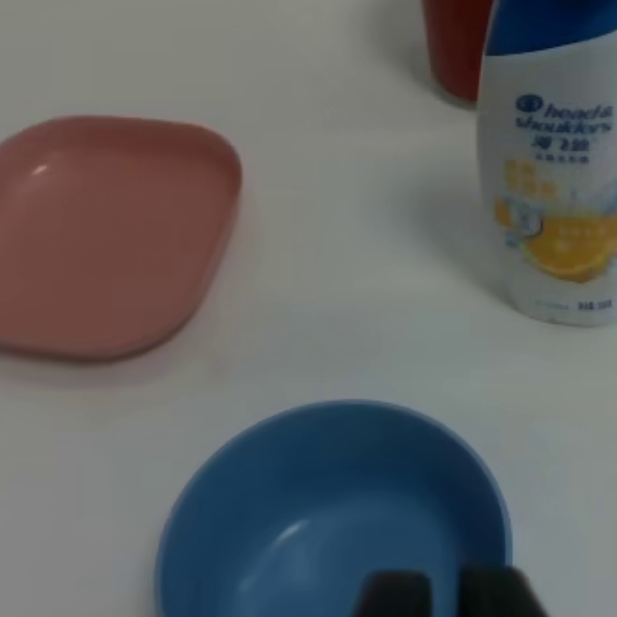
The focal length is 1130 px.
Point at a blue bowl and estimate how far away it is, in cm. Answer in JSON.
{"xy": [329, 494], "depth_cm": 41.2}
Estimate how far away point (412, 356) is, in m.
0.47
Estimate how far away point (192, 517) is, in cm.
37.5
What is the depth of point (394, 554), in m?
0.40
